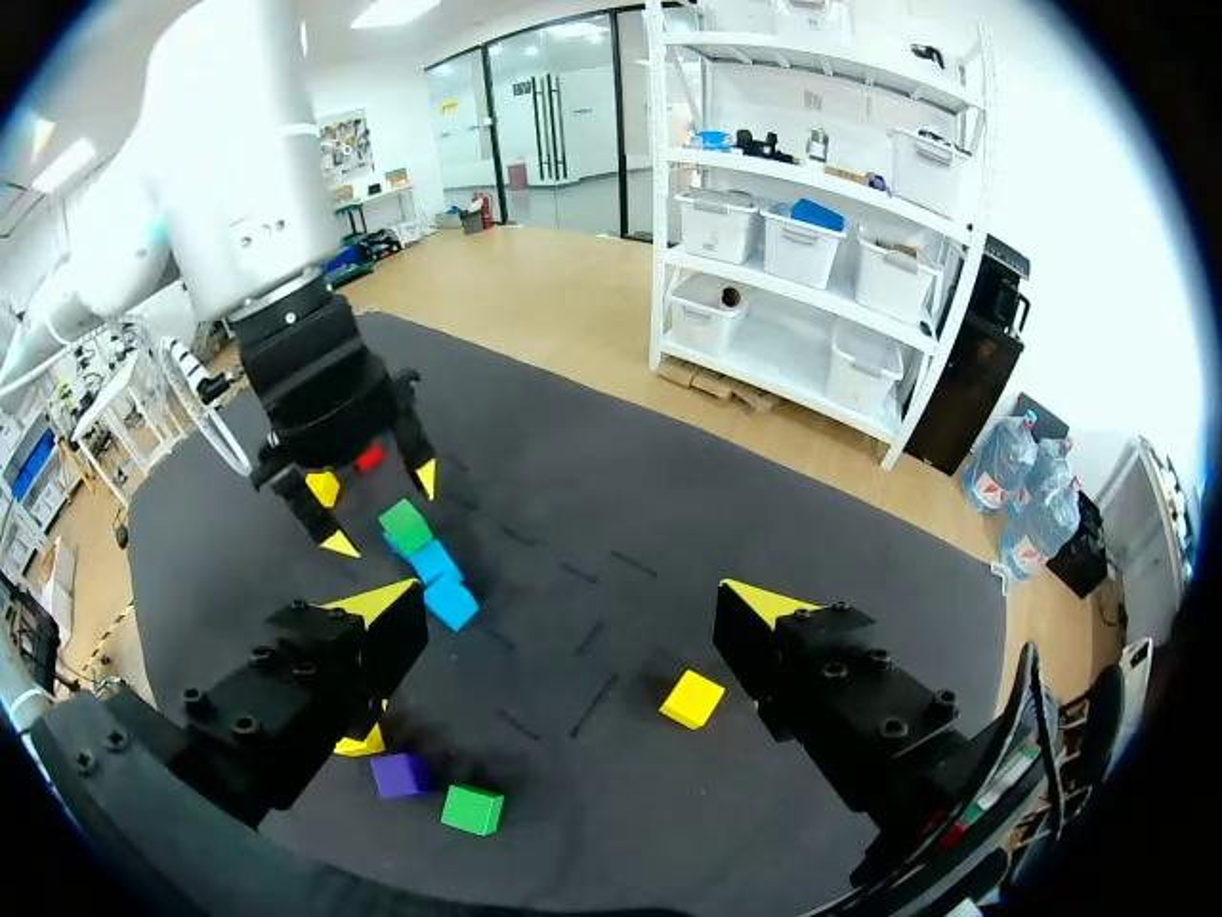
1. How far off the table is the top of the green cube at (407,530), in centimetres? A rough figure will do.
6 centimeters
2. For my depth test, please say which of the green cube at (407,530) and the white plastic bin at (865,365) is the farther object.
The white plastic bin
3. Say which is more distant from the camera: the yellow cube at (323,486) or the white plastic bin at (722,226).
The white plastic bin
